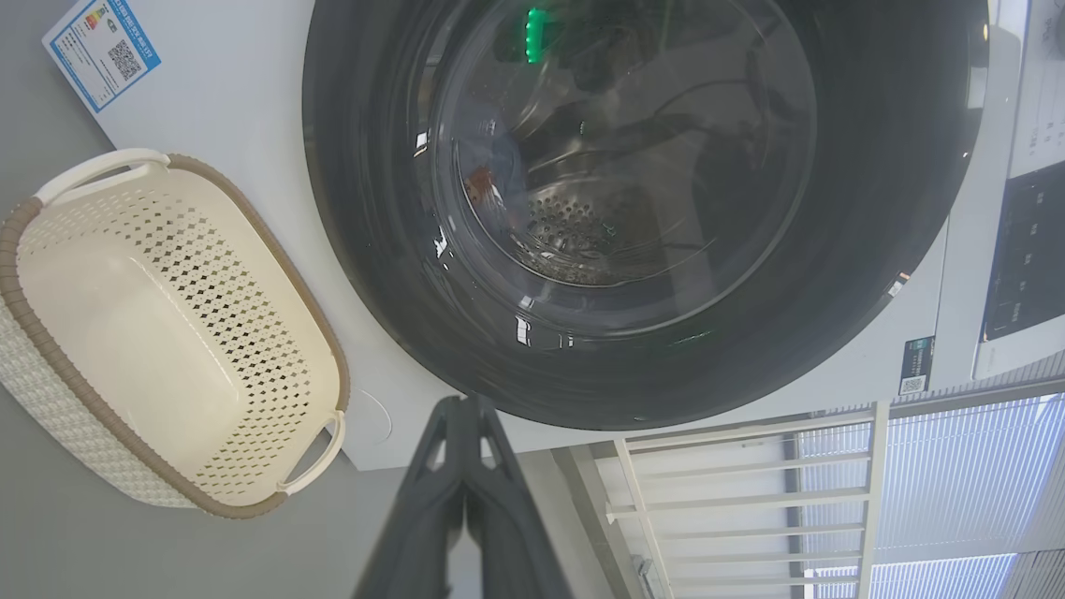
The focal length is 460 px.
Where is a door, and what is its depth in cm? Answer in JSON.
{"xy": [364, 235], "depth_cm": 39.3}
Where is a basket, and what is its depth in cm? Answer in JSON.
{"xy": [149, 328], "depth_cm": 45.1}
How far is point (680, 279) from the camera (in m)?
0.405
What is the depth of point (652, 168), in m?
0.372
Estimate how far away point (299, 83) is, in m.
0.364
